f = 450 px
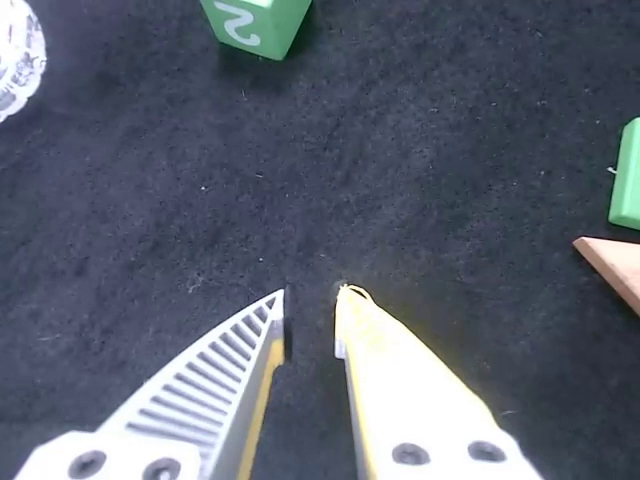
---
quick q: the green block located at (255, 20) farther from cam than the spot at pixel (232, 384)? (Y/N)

Y

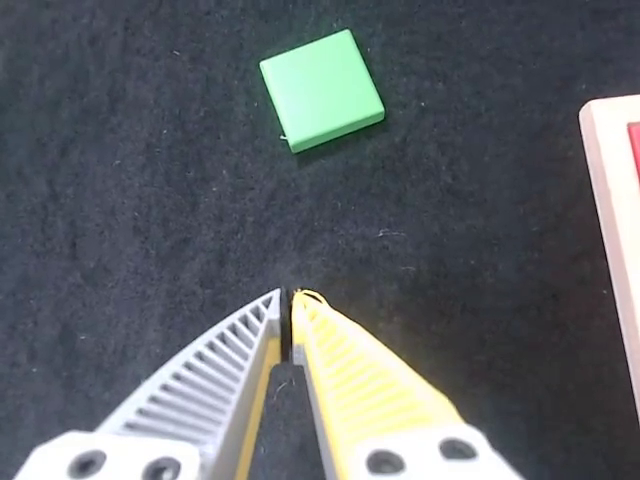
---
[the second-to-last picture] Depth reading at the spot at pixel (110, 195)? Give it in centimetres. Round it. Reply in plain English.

About 16 centimetres from the camera.

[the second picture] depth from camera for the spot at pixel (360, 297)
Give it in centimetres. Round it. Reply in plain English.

Maybe 15 centimetres.

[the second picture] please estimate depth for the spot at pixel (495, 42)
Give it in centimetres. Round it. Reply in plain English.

Depth: 16 centimetres.

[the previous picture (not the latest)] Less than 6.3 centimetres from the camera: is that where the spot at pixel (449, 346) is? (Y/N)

N

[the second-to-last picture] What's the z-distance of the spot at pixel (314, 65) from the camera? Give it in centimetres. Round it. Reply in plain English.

Maybe 16 centimetres.

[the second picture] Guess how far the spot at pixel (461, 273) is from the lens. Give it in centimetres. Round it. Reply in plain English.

The depth is 15 centimetres.

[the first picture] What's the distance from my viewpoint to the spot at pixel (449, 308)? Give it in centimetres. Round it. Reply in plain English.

It's about 14 centimetres away.

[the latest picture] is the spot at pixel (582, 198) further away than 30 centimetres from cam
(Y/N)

N

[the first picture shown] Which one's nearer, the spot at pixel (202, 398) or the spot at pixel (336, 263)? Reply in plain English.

That would be the spot at pixel (202, 398).

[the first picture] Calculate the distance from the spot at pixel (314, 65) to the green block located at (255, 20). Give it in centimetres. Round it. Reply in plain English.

Approximately 3 centimetres.

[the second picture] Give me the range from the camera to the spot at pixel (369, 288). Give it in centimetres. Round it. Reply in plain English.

15 centimetres, roughly.

